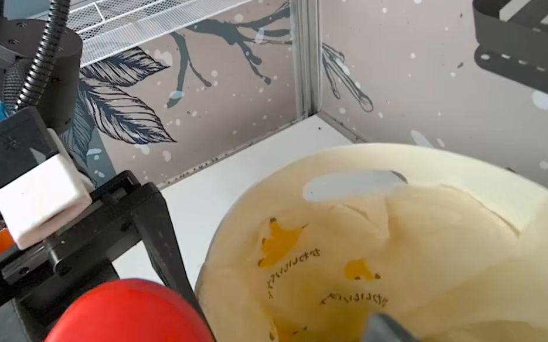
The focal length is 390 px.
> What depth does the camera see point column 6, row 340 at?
I'd say 17.8 centimeters.
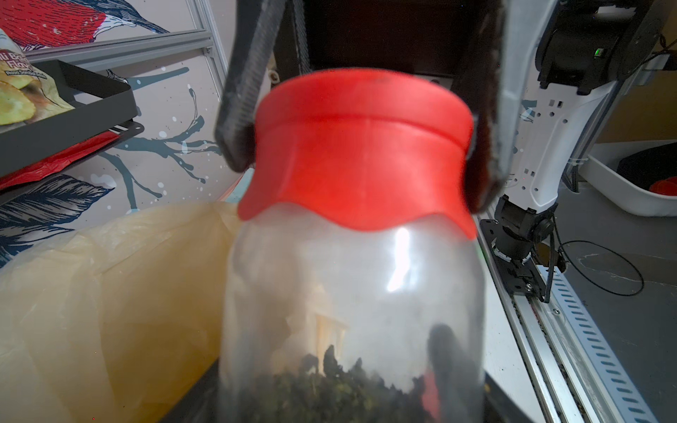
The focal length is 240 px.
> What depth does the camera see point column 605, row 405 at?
I'd say 33.2 centimeters.
